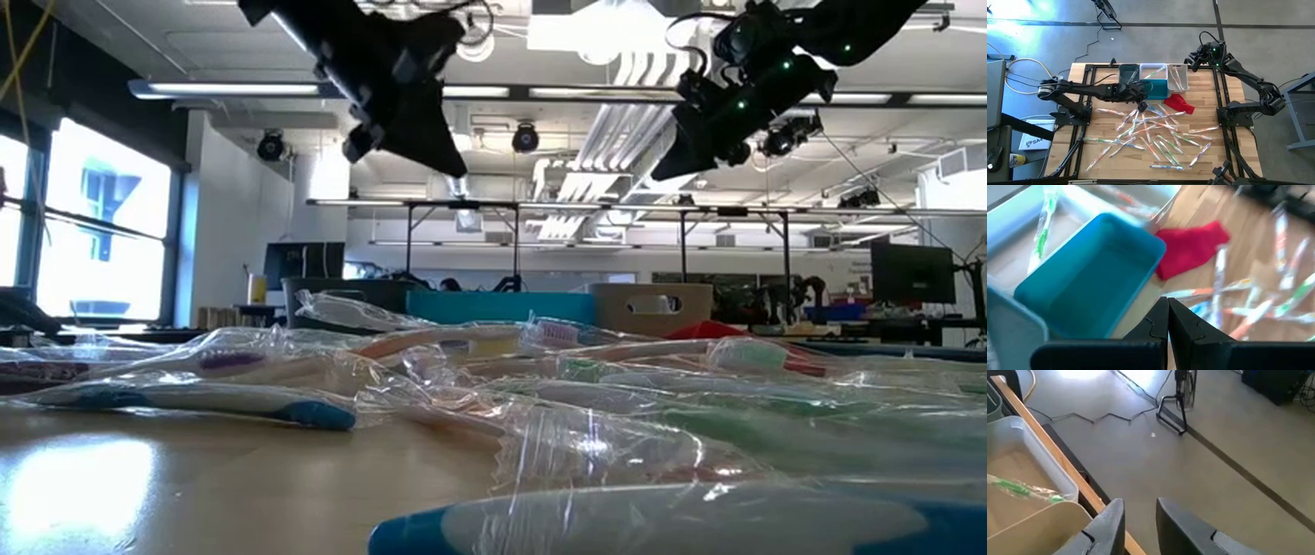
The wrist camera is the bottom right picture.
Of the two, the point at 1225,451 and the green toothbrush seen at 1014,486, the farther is the point at 1225,451.
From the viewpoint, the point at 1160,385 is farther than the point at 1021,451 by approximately 1.93 metres.
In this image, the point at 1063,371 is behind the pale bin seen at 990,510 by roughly 1.87 metres.
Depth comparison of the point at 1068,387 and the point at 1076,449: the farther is the point at 1068,387.
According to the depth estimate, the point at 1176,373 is 1.81 metres from the camera.
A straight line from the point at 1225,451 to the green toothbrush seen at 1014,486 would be 1.72 metres long.
